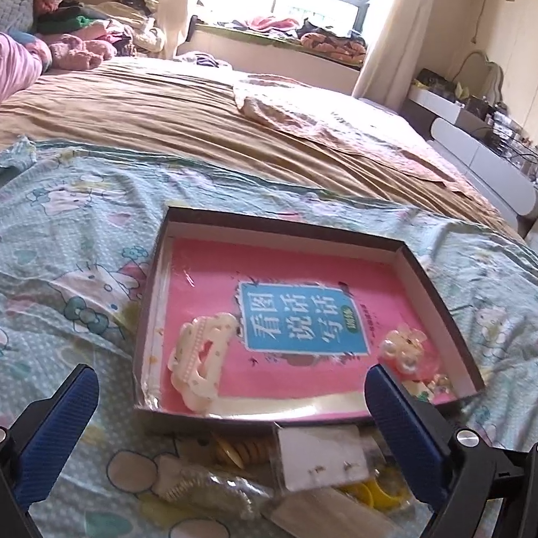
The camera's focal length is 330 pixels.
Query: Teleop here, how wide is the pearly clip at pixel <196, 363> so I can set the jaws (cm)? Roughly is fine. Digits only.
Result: 3
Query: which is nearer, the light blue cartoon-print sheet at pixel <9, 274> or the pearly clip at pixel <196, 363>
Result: pearly clip
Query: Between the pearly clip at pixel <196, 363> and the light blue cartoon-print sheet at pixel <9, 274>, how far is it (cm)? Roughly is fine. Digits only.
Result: 22
